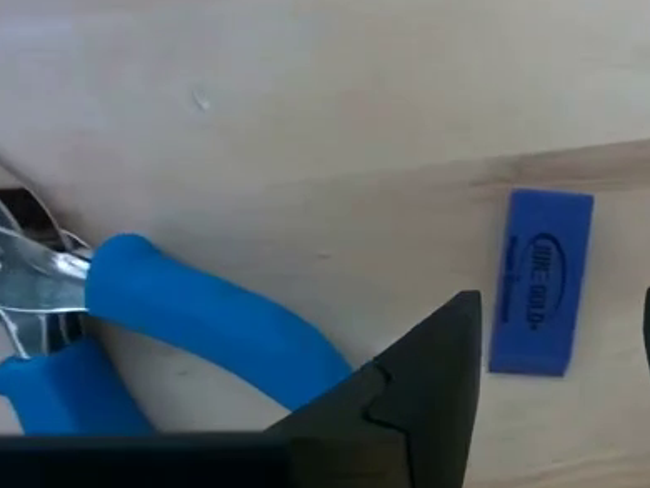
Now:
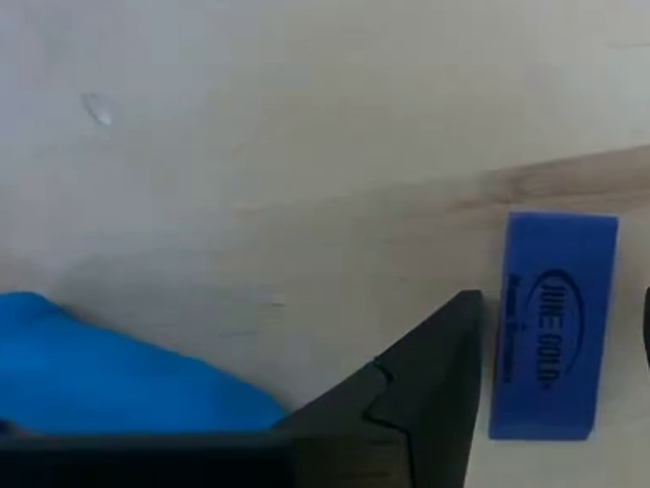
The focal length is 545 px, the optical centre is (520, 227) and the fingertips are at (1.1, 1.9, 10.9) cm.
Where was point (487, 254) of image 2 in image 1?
[492, 221]
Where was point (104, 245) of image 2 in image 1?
[193, 201]
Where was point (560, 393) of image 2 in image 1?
[544, 334]
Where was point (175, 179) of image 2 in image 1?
[254, 153]
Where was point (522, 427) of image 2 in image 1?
[514, 362]
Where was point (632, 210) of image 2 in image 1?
[604, 191]
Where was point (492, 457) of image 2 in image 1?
[489, 387]
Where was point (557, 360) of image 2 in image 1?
[543, 306]
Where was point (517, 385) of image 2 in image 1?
[512, 326]
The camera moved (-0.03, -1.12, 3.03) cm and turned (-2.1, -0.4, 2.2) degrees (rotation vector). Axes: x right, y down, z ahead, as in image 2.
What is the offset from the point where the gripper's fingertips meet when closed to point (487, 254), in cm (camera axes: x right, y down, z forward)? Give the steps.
In image 1: (492, 221)
Lens distortion: small
Without the rotation = (492, 221) rotated by (2.1, 0.4, -2.2) degrees = (495, 202)
Disparity in y = 202 - 254 = -52 px
Pixels from centre = 202 - 227 = -25 px
Depth = (focal length × move down - pixels from centre × move ahead) / disparity = (545 × (-1.12) - (-25) × 3.03) / (-52) = (-610.4 - (-75.75)) / (-52) = -534.65 / (-52) = 10.3 cm
Right of the camera = (x - centre x) × depth / focal length = (487 - 520) × 10.3 / 545 = -0.6 cm
Down from the camera = (y - centre y) × depth / focal length = (254 - 227) × 10.3 / 545 = 0.5 cm
From the fingertips = (right, down, depth) - fingertips = (-0.6, 0.5, 10.3) - (1.1, 1.9, 10.9) = (-1.7, -1.4, -0.6) cm
Between the fingers? maybe
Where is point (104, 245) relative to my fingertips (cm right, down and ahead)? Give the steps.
In image 1: (193, 201)
Lens distortion: small
Without the rotation = (193, 201) rotated by (2.1, 0.4, -2.2) degrees = (196, 194)
Disparity in x = 196 - 104 = 92 px
Pixels from centre = 196 - 520 = -324 px
Depth = (focal length × move right - pixels from centre × move ahead) / disparity = (545 × (-0.03) - (-324) × 3.03) / 92 = (-16.35 - (-981.72)) / 92 = 965.37 / 92 = 10.5 cm
Right of the camera = (x - centre x) × depth / focal length = (104 - 520) × 10.5 / 545 = -8.0 cm
Down from the camera = (y - centre y) × depth / focal length = (245 - 227) × 10.5 / 545 = 0.3 cm
From the fingertips = (right, down, depth) - fingertips = (-8.0, 0.3, 10.5) - (1.1, 1.9, 10.9) = (-9.1, -1.6, -0.4) cm
Between the fingers? no
